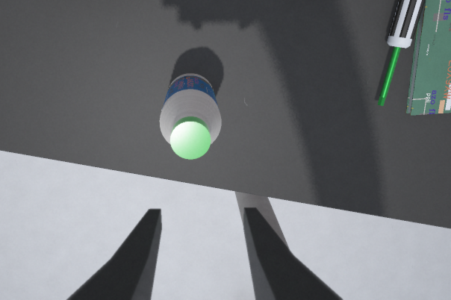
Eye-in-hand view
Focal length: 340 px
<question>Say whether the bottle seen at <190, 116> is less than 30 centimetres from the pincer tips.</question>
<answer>yes</answer>
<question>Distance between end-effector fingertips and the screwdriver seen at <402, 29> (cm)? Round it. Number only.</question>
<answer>32</answer>
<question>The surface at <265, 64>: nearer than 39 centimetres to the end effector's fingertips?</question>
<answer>yes</answer>
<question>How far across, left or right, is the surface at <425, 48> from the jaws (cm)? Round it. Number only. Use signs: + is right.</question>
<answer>+25</answer>
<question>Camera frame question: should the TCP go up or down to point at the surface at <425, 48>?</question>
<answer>up</answer>
